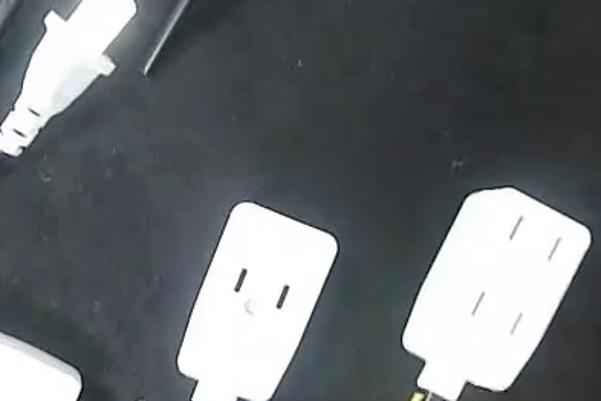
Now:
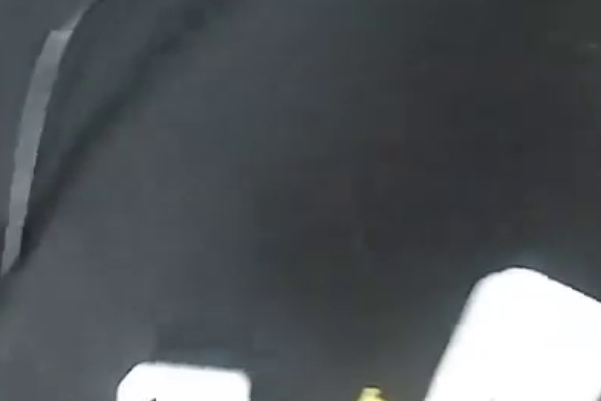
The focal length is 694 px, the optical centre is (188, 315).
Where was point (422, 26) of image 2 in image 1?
out of view
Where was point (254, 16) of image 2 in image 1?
out of view
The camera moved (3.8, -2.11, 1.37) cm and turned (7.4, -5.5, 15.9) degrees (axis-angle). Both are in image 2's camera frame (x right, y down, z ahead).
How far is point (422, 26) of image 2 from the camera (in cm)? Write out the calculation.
Same point in image 1: out of view, so can't triangulate
Depth ≈ 18.1 cm
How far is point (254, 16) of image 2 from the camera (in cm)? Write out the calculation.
Same point in image 1: out of view, so can't triangulate
Depth ≈ 18.5 cm
